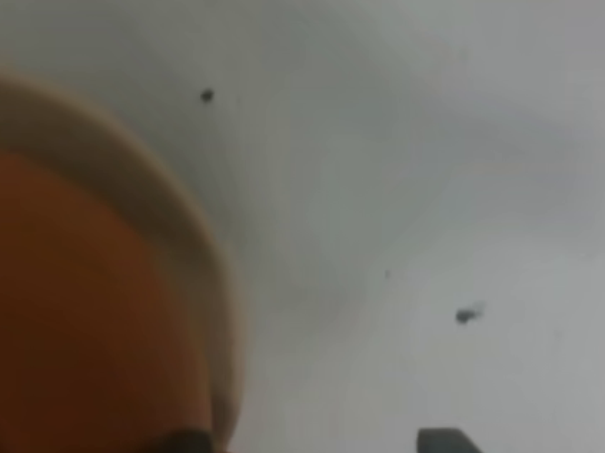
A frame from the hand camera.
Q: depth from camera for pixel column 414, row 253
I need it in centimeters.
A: Estimated at 16.6 centimeters.
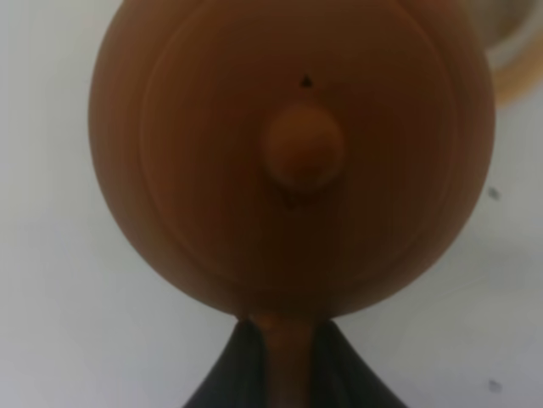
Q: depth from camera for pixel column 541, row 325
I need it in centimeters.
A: Estimated at 19.4 centimeters.
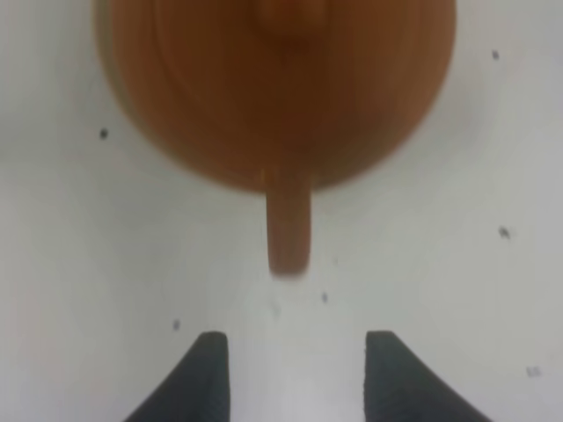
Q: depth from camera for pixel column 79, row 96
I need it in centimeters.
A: Estimated at 19.3 centimeters.
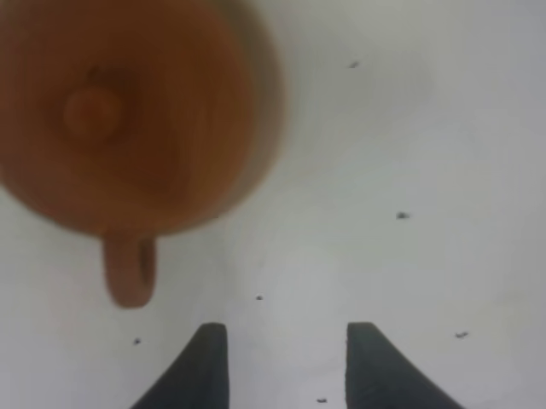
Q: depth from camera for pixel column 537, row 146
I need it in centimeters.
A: Estimated at 21.0 centimeters.
